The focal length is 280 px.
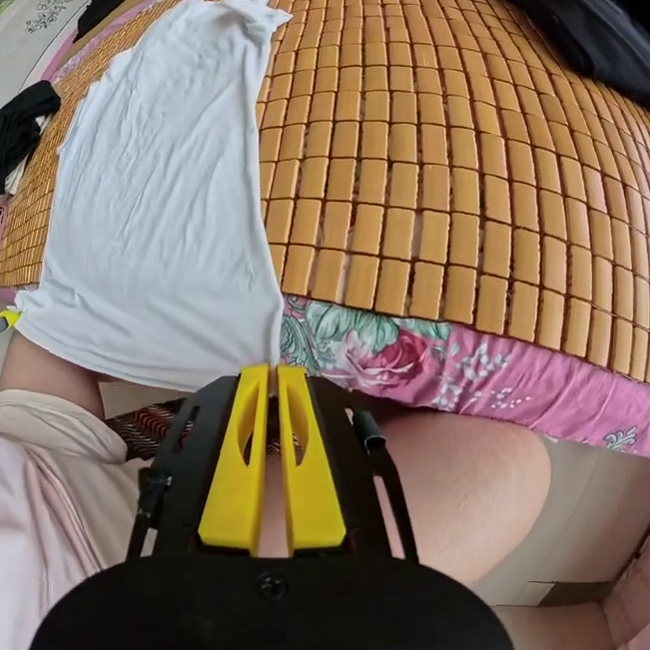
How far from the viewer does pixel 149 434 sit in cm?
36.9

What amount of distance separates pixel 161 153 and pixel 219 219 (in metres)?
0.142

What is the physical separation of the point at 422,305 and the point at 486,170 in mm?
120

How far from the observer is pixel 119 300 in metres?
0.261

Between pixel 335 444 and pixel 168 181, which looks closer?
pixel 335 444

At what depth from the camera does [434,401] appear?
0.692 feet

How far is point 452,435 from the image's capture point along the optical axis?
0.655 feet

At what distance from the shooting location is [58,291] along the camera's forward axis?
30.0 cm

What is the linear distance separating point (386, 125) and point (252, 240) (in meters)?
0.148

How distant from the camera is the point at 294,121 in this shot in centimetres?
22.1

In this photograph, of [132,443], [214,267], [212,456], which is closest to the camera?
[212,456]

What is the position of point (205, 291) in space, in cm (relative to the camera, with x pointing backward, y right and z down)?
(-23.1, -10.4, -3.2)

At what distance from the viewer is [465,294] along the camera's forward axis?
0.183m

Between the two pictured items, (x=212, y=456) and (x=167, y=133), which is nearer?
(x=212, y=456)

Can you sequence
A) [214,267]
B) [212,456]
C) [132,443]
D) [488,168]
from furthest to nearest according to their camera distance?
[132,443]
[214,267]
[488,168]
[212,456]

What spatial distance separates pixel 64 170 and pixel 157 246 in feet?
1.127

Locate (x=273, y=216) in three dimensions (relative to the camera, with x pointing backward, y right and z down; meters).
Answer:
(-0.220, -0.039, -0.089)

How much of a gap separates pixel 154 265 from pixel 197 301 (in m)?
0.071

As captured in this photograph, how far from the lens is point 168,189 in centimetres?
24.7

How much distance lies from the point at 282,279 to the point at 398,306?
0.293 ft

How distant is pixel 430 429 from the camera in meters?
0.211

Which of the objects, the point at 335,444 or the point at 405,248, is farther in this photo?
the point at 405,248

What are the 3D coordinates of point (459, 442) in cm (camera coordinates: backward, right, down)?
(-19.4, 10.7, 8.5)
